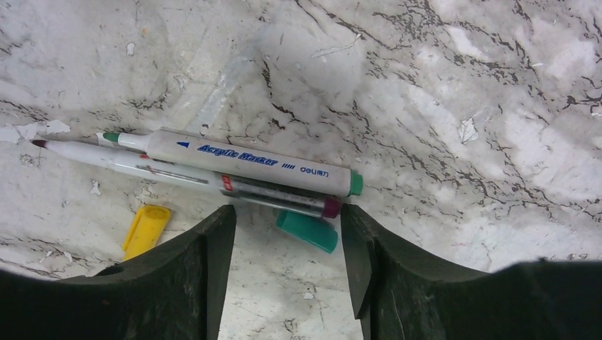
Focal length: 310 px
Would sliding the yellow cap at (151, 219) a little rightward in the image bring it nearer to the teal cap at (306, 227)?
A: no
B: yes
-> B
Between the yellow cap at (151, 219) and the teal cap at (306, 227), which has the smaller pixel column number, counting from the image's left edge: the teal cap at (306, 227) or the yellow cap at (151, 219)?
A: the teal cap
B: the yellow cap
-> B
